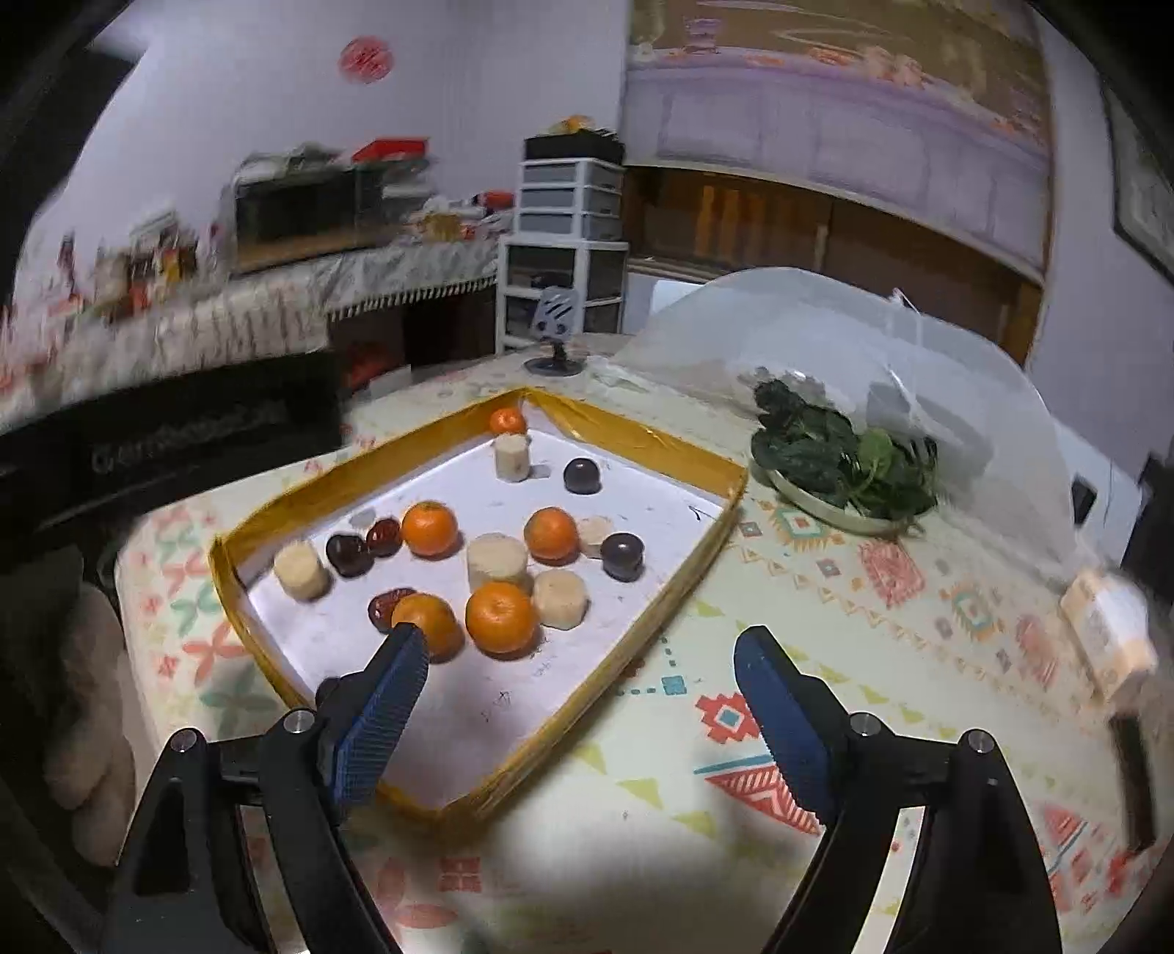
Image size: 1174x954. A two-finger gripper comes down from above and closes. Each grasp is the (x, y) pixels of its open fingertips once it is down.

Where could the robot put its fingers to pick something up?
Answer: [[543, 477], [620, 495]]

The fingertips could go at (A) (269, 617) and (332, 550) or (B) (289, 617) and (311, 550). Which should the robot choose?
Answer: B

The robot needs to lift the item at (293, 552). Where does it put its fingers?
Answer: [[263, 581], [342, 593]]

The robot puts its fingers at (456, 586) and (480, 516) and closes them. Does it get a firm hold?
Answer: No

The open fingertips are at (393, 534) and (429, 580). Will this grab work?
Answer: No

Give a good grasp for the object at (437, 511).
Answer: [[389, 577], [472, 516]]

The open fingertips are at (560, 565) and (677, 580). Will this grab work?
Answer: No

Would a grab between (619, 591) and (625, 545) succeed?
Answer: Yes

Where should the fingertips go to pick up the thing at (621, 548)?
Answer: [[588, 574], [653, 561]]

